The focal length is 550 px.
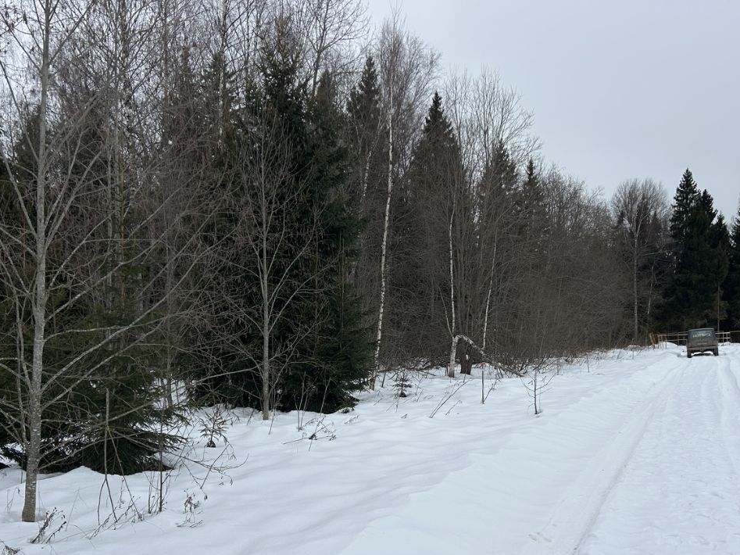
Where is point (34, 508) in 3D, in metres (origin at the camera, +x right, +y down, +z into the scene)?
(-2.97, 2.05, 5.21)

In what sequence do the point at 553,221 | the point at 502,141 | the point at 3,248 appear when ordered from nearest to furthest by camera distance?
the point at 3,248 → the point at 502,141 → the point at 553,221

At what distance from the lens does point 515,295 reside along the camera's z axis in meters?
21.9

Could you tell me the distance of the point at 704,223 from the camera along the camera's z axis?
52147mm

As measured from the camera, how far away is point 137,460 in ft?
23.7

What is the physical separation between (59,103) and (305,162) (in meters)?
4.58

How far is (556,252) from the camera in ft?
96.4

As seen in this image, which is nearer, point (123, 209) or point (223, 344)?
point (123, 209)

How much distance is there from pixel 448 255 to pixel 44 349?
50.8 feet

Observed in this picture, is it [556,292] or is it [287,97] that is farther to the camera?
[556,292]

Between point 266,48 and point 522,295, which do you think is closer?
point 266,48

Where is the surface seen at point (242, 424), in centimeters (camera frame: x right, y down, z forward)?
(-234, 272, 1053)

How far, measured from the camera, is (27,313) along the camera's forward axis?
25.5 ft

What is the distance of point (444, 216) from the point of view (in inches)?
782

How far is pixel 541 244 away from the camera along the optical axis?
28082 millimetres

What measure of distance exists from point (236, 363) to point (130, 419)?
4.64 metres

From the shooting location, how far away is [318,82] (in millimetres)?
16692

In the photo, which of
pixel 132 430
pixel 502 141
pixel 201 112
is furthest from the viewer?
pixel 502 141

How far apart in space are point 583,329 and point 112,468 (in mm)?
25056

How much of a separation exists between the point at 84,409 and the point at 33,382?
1.40 m

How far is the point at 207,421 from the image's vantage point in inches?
395

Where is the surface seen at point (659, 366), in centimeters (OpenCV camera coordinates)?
(1211, 372, 2225)

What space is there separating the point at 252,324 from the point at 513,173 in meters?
13.1
